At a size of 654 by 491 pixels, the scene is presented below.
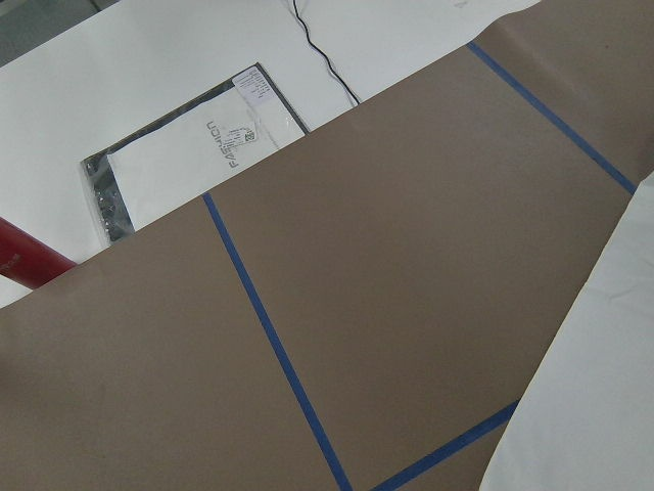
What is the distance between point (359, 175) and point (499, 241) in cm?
18.0

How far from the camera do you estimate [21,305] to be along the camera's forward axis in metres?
0.59

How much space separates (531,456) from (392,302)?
7.28 inches

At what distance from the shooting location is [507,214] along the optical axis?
1.674 feet

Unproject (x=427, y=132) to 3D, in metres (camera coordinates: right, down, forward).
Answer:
(0.122, -0.141, 0.581)

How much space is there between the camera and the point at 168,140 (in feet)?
2.68

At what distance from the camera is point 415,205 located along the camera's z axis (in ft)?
1.77

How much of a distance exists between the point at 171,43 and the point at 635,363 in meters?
0.93

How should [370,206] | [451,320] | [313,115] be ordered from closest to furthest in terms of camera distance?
1. [451,320]
2. [370,206]
3. [313,115]

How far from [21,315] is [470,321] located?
532mm

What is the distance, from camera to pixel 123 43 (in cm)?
97.3

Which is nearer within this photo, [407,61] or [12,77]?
[407,61]

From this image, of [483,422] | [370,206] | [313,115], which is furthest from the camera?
[313,115]

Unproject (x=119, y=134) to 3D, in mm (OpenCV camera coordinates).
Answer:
(-374, -204, 851)

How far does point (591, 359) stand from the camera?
42.9cm

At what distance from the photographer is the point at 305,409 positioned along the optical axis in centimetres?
46.4

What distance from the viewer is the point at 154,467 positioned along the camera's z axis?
1.538 ft

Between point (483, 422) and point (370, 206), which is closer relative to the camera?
point (483, 422)

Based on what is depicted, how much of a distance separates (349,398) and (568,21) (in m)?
0.55

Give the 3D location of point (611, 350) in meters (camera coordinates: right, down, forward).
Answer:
(0.257, 0.092, 0.429)

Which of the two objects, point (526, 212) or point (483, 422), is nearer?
point (483, 422)

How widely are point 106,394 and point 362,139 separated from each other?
41.7cm

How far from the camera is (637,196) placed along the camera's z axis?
48.6cm
